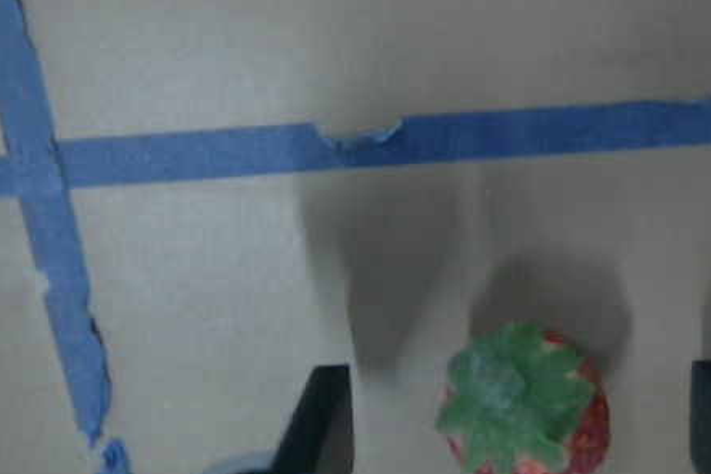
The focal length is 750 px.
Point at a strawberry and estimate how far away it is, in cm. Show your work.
Pixel: (521, 415)
Opposite edges: (466, 471), (582, 356)
Span in pixels = √((582 - 466)² + (471 - 356)²) = 163 px
Physical span ≈ 3.0 cm
Depth = focal length · physical span / span in pixels = 750 · 3.0 / 163 = 13.8 cm
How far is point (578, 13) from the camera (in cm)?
13.8
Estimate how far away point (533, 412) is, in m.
0.131
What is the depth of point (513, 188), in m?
0.148
